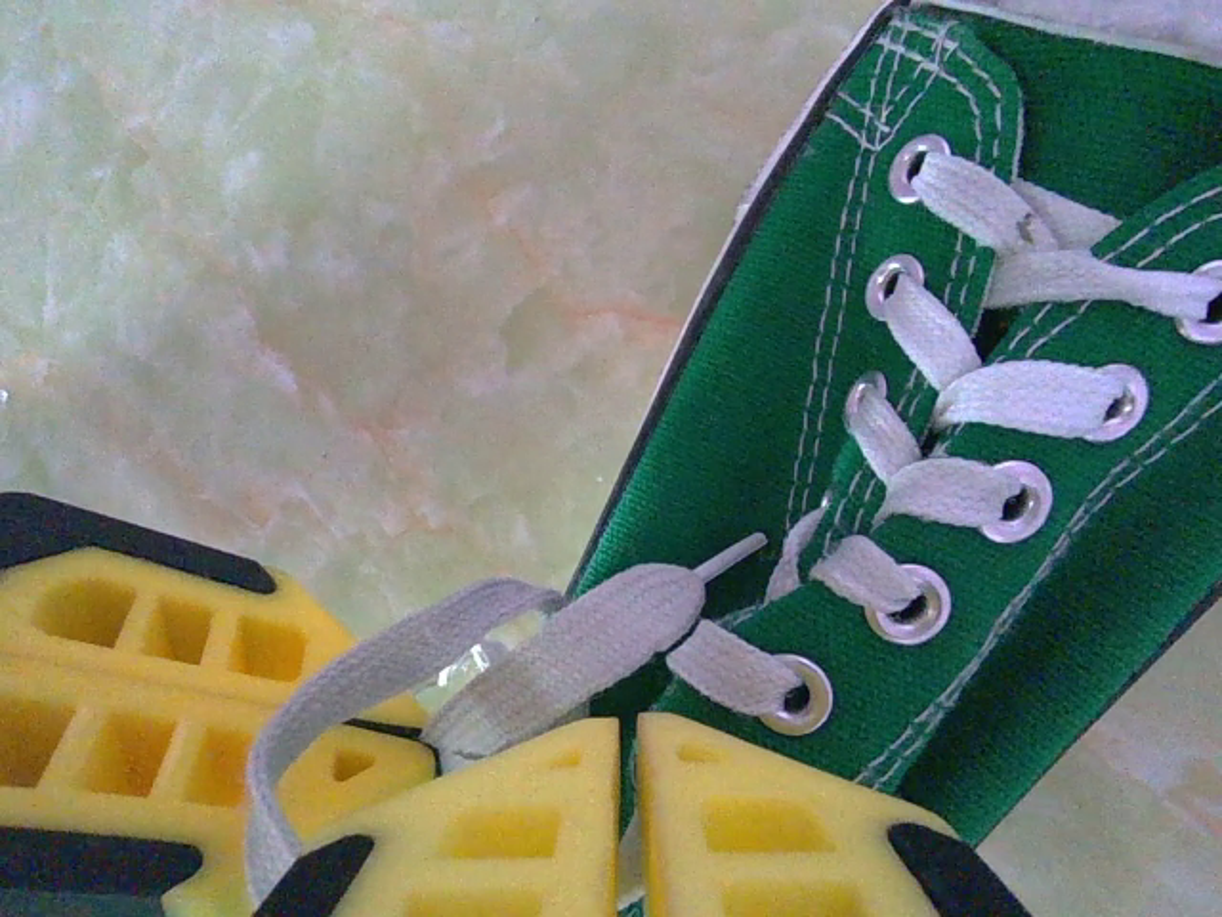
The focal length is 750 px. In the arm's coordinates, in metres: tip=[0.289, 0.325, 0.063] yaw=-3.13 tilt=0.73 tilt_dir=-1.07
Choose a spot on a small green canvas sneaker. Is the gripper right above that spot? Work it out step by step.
Small green canvas sneaker: at (944, 381)
Where the gripper would land: (732, 703)
Error right in the image ≈ 0.041 m
Error up in the image ≈ 0.044 m
Image right, in the arm's axes = (cos(yaw), sin(yaw)) = (cos(-3.13), sin(-3.13)) = (-1.000, -0.012)
Image up, in the arm's axes = (-sin(yaw), cos(yaw)) = (0.012, -1.000)
Move = error right · image right + error up · image up = 0.041 · (-1.000, -0.012) + 0.044 · (0.012, -1.000) = (-0.040, -0.044) m
Target = tip + move = (0.289, 0.325) + (-0.040, -0.044) = (0.249, 0.281) m
Distance to move = √((-0.040)² + (-0.044)²) = 0.059 m
Lined up (within 0.02 m)? 0.059 ≥ 0.02, so no
